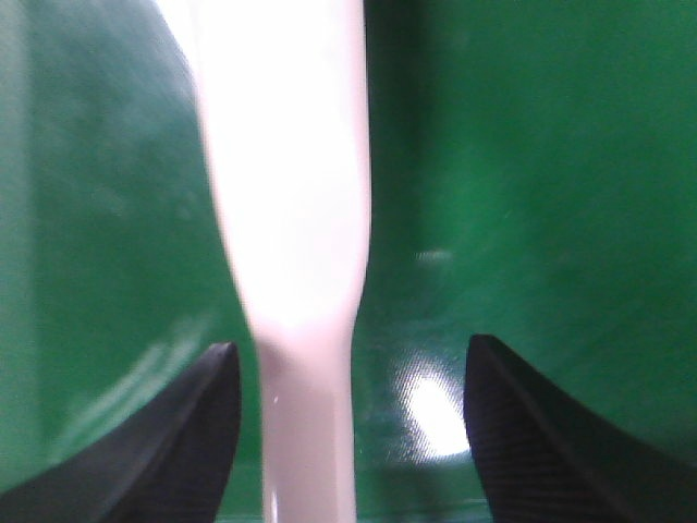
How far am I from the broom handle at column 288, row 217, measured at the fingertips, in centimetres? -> 4 centimetres.
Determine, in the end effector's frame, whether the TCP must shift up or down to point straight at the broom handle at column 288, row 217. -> Up.
